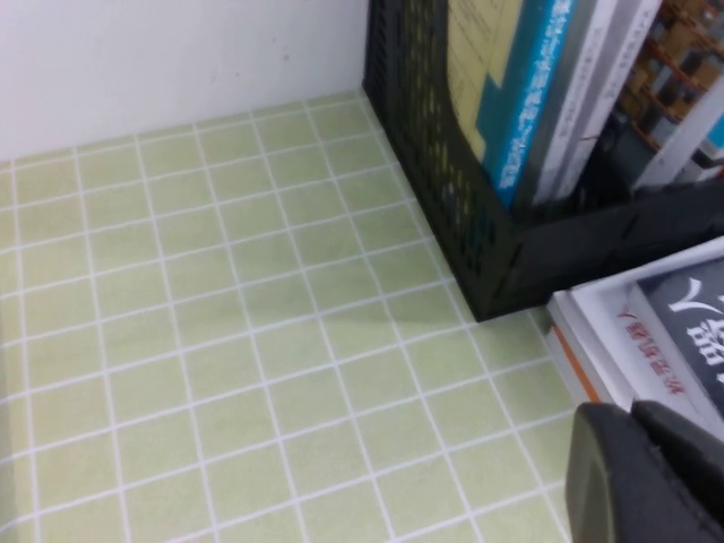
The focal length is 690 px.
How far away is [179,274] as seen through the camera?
0.515 metres

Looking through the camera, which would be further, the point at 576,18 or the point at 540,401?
the point at 540,401

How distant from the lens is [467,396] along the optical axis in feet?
1.530

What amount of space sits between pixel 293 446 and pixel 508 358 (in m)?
0.161

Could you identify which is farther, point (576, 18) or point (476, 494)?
point (476, 494)

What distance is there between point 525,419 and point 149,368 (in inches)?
10.03

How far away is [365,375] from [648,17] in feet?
0.900

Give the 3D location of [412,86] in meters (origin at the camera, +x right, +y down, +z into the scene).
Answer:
(0.037, -0.148, 0.529)

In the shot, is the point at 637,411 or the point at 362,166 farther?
the point at 362,166

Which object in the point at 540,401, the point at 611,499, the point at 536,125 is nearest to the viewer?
the point at 611,499

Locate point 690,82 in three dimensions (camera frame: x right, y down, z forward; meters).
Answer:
(0.181, -0.110, 0.386)

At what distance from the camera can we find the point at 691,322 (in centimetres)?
44.1

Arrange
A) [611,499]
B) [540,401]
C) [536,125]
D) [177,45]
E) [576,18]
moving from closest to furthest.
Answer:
[611,499] < [576,18] < [536,125] < [540,401] < [177,45]

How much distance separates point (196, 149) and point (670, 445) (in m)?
0.545

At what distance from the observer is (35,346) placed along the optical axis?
1.560ft

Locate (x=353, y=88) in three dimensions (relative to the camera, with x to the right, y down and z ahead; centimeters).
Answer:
(-1.0, -17.8, 64.4)

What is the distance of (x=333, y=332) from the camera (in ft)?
1.611

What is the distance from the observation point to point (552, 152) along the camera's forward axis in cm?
44.1

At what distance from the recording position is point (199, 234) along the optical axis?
53.8 centimetres

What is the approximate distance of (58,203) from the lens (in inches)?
21.70

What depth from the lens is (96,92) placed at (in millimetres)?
554

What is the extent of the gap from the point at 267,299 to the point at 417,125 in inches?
7.01

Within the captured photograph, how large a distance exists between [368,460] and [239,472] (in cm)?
8.1
